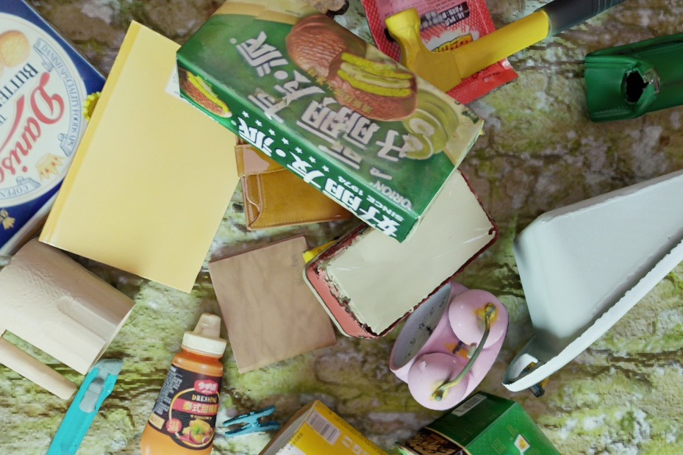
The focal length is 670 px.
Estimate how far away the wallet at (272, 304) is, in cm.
65.6
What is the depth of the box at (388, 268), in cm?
61.1
